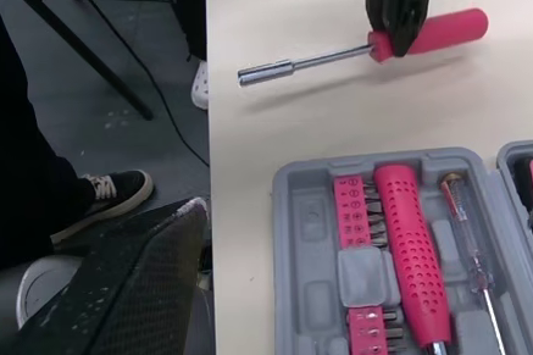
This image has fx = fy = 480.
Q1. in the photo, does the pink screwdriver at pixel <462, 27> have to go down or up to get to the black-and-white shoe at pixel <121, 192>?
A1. down

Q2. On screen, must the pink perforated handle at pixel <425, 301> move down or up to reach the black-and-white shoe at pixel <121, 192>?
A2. up

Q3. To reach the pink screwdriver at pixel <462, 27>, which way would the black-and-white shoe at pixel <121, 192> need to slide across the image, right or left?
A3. right

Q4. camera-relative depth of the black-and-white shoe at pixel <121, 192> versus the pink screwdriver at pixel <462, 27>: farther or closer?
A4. farther

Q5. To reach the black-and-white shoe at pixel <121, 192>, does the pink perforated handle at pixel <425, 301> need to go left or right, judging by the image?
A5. left

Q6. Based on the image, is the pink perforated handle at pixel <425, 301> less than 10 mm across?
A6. no

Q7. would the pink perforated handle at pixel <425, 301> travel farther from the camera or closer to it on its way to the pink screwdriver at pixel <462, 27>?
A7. farther

